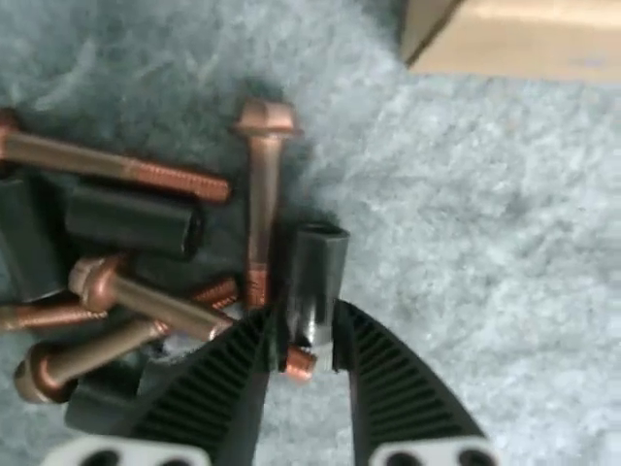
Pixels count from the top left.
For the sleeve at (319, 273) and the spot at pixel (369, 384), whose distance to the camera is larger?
the sleeve at (319, 273)
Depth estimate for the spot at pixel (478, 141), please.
5.0 in
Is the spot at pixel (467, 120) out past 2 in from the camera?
yes
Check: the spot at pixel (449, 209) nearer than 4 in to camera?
no
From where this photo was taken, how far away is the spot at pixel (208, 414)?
3.3 in
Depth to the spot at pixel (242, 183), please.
5.2 in
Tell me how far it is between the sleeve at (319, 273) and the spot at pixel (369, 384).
1.4 in
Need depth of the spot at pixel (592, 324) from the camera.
5.3 in
